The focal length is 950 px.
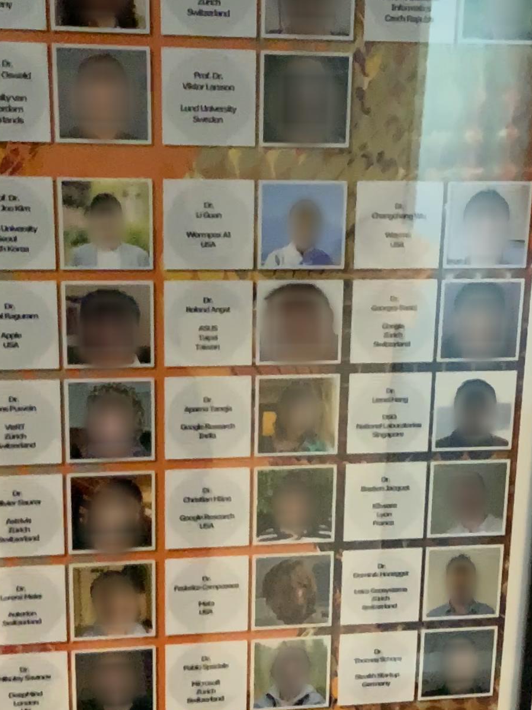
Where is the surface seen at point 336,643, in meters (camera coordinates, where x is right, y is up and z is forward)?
(0.06, -0.26, 0.86)

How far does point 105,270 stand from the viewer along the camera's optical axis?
2.43ft

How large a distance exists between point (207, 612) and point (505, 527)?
0.27m

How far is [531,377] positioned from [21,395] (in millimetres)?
423

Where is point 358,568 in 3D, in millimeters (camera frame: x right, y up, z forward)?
(81, -185, 837)

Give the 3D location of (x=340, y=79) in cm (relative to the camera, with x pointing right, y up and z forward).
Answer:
(6, 21, 72)

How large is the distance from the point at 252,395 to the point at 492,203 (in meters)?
0.25

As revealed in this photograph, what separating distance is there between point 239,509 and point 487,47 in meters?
0.43

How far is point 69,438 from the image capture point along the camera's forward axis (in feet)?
2.55

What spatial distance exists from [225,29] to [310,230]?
0.54 ft

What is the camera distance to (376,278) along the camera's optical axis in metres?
0.77

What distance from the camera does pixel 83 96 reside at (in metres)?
0.70

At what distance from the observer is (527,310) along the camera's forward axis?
79cm

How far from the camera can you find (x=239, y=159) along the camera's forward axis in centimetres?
73

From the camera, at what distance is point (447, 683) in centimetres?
88

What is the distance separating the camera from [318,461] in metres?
0.80

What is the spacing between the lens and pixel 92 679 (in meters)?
0.84
